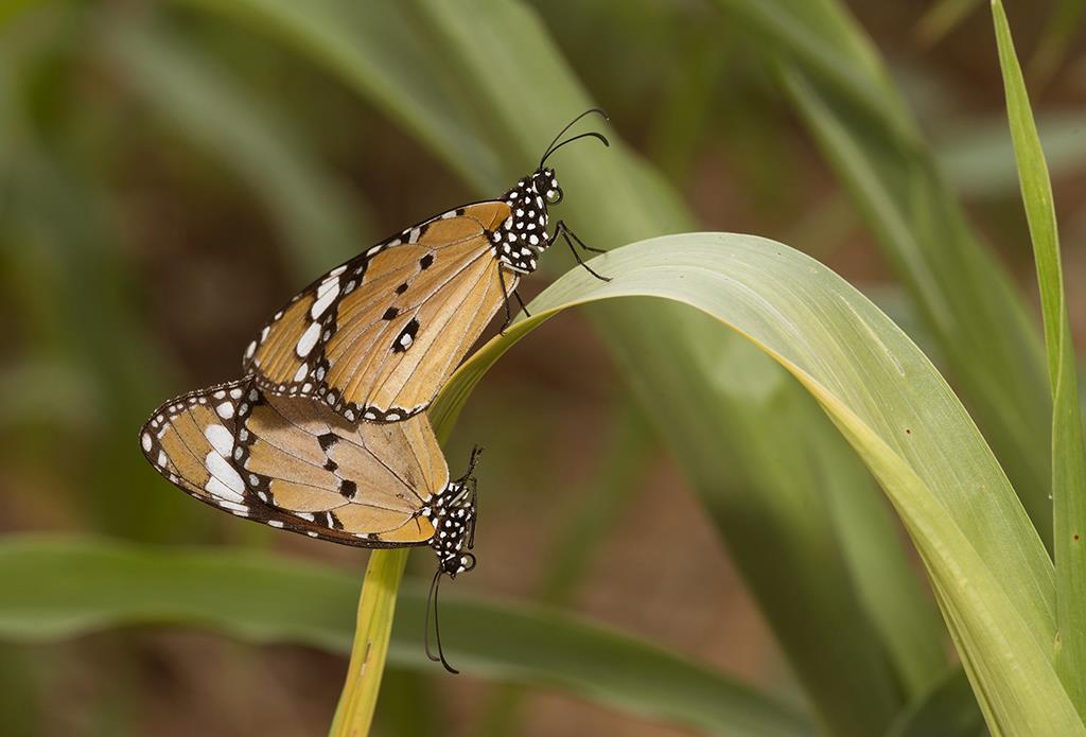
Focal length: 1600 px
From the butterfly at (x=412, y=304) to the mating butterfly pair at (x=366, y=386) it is 14 millimetres.
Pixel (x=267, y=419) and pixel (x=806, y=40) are 82 millimetres apart.
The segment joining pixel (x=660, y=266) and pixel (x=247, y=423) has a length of 61 millimetres.
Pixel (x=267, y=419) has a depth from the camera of 196 millimetres.
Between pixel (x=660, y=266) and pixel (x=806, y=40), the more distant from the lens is pixel (x=806, y=40).
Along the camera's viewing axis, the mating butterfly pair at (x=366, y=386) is 196 millimetres out.
